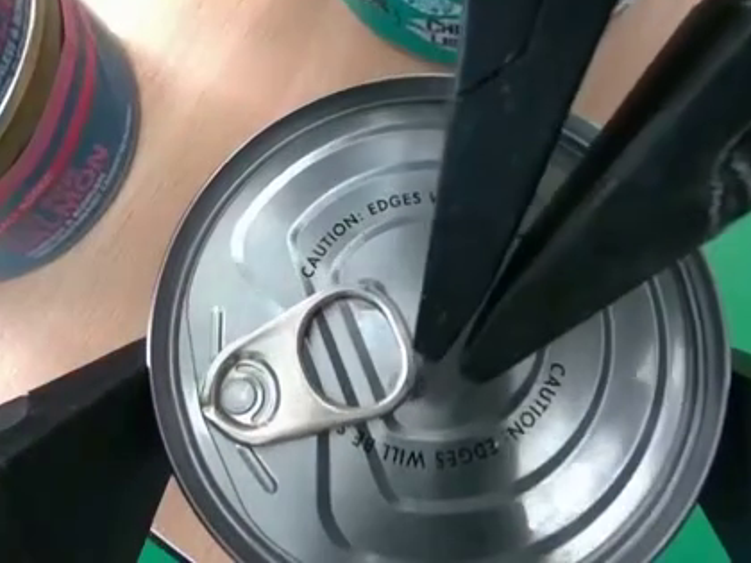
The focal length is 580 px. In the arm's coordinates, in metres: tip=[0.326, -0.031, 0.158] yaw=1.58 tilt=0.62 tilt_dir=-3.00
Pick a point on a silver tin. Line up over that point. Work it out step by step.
Silver tin: pixel (438, 403)
Going straight down, the gripper lands at: (423, 347)
Error right in the image ≈ 0.003 m
Error up in the image ≈ -0.010 m
Image right, in the arm's axes = (cos(yaw), sin(yaw)) = (cos(1.58), sin(1.58)) = (-0.009, 1.000)
Image up, in the arm's axes = (-sin(yaw), cos(yaw)) = (-1.000, -0.009)
Move = error right × image right + error up × image up = 0.003 × (-0.009, 1.000) + (-0.010) × (-1.000, -0.009) = (0.010, 0.003) m
New position = tip + move = (0.326, -0.031) + (0.010, 0.003) = (0.336, -0.028) m
Length of the move = √(0.010² + 0.003²) = 0.010 m
Lined up already (within 0.02 m)? 0.010 < 0.02, so yes
